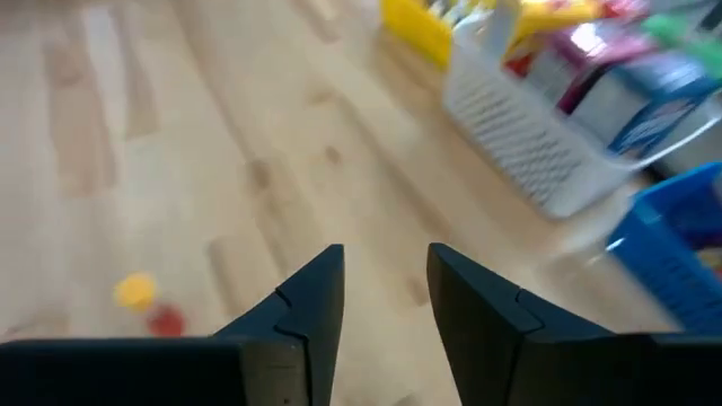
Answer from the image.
Suppose you stand behind the camera facing the same way. Which shoulder, right or left, is the blue bin @ [656, 254] farther from?
Options: left | right
left
Pushing it toward the image centre, which direction does the small bottle @ [137, 289] go: right or left?
Options: right | left
right
